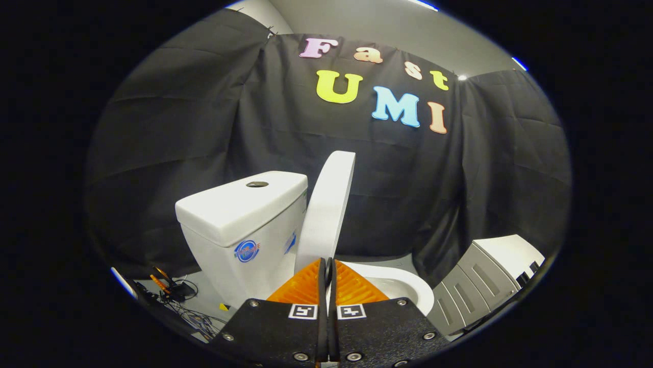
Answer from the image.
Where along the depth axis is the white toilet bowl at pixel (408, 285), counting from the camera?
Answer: 38.6 centimeters
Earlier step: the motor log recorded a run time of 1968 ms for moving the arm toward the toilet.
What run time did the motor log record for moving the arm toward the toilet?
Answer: 1968 ms
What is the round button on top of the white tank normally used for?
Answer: It is pressed to flush the toilet.
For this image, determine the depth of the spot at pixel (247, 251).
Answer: 19.2 centimeters
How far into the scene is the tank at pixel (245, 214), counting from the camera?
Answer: 18.5 centimeters
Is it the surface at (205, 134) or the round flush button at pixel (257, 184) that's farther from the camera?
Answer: The surface at (205, 134)
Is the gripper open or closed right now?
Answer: Closed.
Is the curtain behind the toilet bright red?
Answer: No, it's black.
